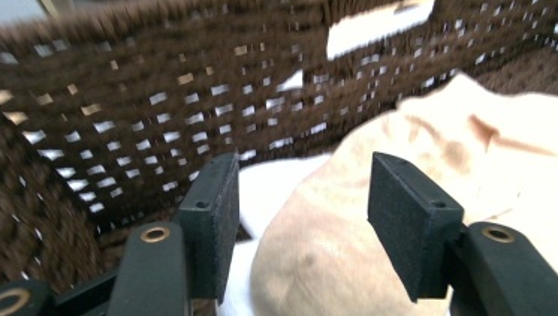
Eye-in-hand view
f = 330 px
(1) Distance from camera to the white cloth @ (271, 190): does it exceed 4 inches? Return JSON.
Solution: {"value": true}
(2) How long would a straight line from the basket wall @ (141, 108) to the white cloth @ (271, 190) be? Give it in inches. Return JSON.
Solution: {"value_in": 3.1}
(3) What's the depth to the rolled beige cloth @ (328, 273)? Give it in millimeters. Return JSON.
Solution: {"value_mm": 123}
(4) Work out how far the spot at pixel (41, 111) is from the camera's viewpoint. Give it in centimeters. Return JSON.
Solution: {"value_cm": 12.1}
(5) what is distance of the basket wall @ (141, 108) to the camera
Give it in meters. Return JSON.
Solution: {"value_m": 0.142}
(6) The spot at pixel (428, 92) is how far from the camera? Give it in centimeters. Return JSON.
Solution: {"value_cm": 23.7}
